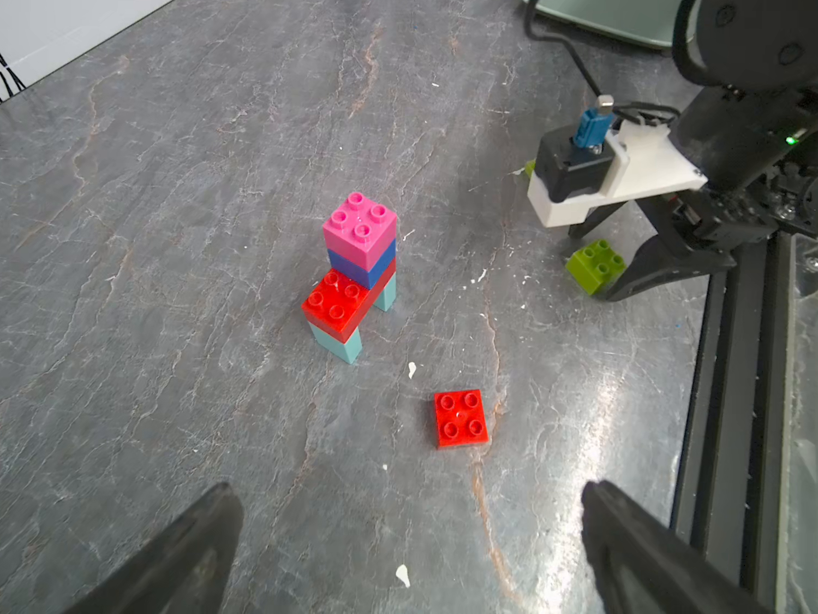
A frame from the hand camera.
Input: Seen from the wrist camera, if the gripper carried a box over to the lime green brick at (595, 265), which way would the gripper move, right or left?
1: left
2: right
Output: 2: right
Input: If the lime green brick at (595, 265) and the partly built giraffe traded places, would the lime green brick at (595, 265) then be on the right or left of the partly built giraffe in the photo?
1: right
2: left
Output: 2: left
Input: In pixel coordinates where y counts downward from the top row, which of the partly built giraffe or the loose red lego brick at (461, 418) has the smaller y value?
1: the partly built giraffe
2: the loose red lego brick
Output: 1: the partly built giraffe
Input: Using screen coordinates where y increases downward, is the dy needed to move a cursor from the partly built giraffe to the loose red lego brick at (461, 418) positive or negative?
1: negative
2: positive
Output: 2: positive
